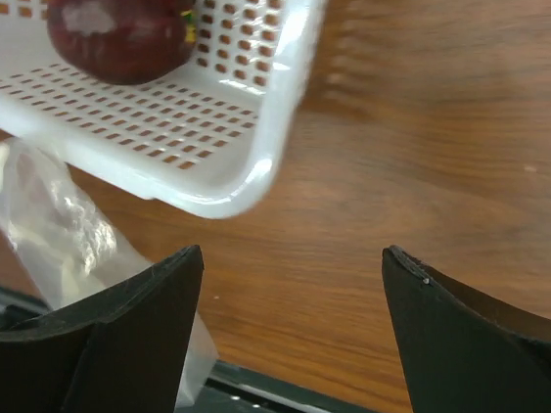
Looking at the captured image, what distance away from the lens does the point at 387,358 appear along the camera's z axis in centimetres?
28.1

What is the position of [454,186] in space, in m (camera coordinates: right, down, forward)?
(0.106, -0.012, 0.223)

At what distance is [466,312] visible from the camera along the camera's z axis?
0.080 meters

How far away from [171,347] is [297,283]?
0.190 metres

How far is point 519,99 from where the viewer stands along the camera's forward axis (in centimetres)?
19.5

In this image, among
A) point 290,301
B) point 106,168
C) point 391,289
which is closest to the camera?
point 391,289

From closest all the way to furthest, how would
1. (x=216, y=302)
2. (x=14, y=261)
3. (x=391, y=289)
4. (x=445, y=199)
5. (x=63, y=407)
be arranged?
(x=63, y=407) < (x=391, y=289) < (x=445, y=199) < (x=216, y=302) < (x=14, y=261)

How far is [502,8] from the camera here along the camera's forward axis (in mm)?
187

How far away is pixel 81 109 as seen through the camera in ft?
0.776

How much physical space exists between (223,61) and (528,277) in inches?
9.28

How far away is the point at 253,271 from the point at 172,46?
17.7 cm

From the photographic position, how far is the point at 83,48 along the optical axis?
0.228m

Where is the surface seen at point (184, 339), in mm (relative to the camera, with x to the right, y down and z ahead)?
(-30, 44, 129)

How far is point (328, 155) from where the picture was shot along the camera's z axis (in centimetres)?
25.5

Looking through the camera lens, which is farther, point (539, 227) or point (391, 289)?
point (539, 227)

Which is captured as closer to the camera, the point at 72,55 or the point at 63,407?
the point at 63,407

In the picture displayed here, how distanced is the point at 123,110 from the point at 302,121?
112mm

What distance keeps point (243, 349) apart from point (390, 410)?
13.5 centimetres

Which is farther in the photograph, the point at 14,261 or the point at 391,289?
the point at 14,261

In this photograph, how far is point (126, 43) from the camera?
0.221 meters

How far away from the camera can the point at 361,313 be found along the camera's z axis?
0.280 meters

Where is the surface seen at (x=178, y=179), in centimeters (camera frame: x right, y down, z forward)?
(-4.5, -1.3, 18.3)

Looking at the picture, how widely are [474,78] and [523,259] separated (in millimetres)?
108
